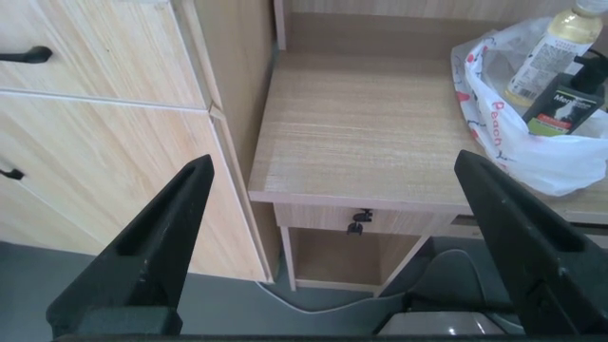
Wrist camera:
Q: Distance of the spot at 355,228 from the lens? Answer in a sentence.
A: The camera is 49.7 cm from the spot at 355,228.
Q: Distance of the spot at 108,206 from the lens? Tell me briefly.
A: Somewhere near 65.2 cm.
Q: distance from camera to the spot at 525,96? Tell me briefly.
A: Estimated at 52.6 cm.
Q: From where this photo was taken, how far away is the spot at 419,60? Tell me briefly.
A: Roughly 60.6 cm from the viewpoint.
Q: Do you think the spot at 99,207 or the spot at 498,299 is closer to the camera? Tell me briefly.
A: The spot at 99,207.
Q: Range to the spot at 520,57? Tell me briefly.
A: Around 59.1 cm.
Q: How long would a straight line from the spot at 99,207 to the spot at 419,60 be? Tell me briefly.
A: About 71.4 cm apart.
